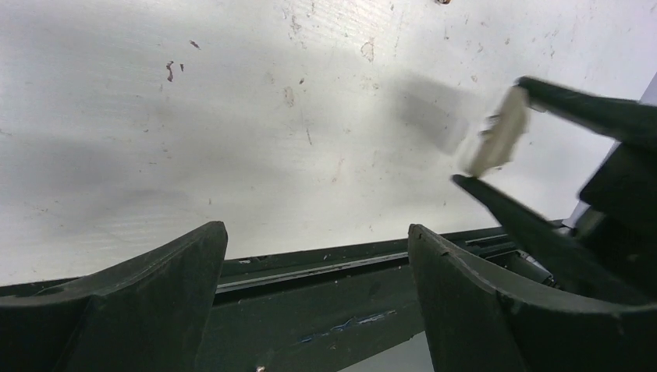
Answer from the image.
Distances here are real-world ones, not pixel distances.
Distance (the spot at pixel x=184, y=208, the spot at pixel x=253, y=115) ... 63mm
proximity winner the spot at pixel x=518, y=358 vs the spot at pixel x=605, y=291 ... The spot at pixel x=518, y=358
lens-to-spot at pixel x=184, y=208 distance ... 183mm
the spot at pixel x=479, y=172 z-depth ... 174mm
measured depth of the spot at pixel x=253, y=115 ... 182mm
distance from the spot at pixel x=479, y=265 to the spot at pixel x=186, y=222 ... 153mm
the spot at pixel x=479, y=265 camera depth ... 94mm
